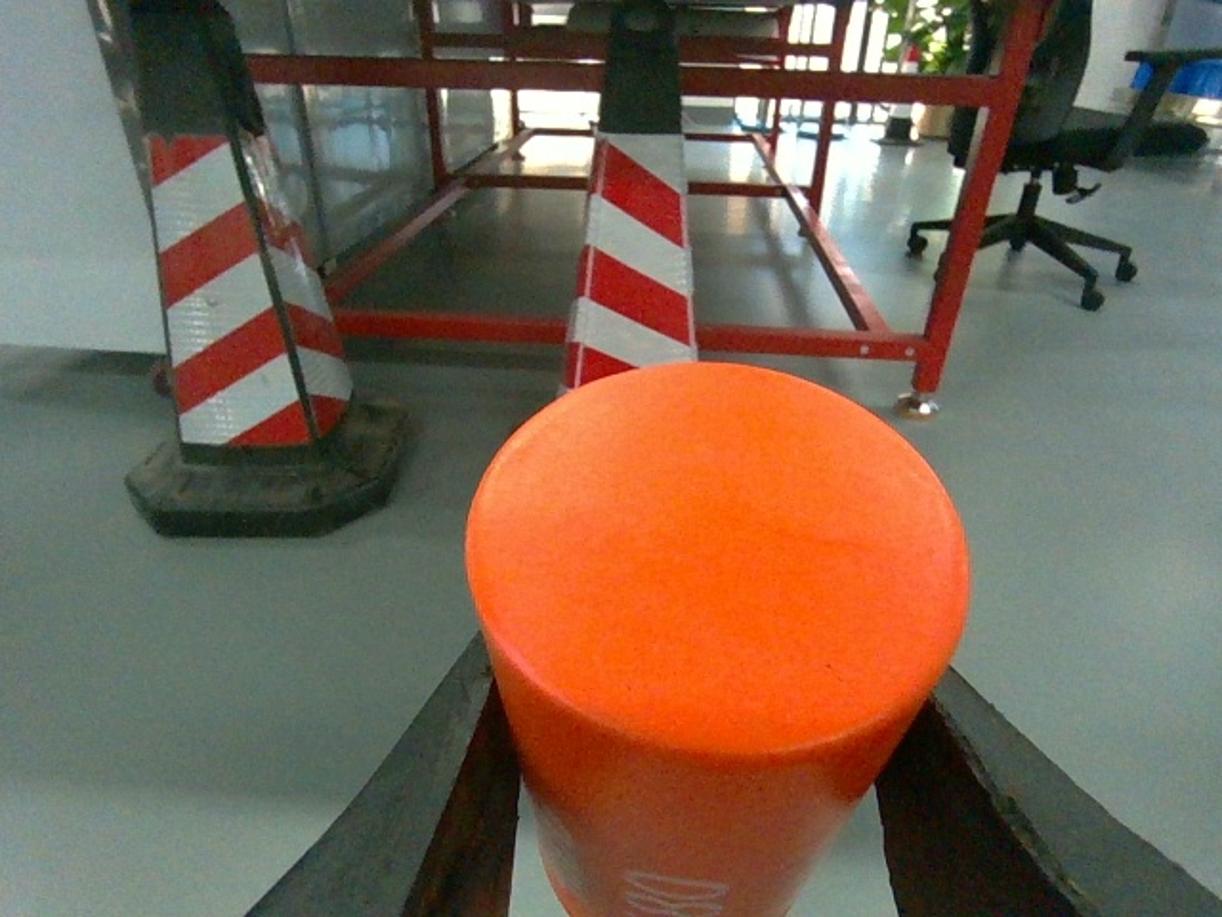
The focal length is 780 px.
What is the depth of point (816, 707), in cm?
6.0
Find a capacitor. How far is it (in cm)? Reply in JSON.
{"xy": [718, 574], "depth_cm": 6.5}
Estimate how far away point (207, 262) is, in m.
0.986
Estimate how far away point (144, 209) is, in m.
1.219
